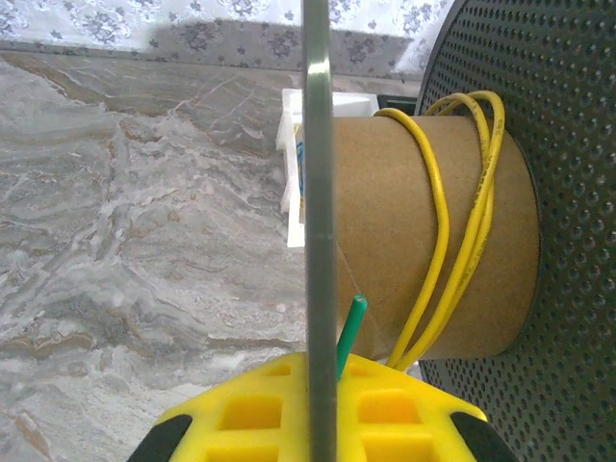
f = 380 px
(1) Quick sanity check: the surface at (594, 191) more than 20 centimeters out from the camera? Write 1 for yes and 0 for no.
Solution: 0
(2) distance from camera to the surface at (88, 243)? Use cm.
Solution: About 41.7 centimeters.
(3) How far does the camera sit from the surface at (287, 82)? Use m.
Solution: Close to 0.551 meters.
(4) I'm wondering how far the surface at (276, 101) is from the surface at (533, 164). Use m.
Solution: approx 0.475 meters
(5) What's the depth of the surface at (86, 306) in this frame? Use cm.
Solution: About 39.6 centimeters from the camera.
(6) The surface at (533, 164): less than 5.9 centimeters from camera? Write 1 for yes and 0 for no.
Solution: 0
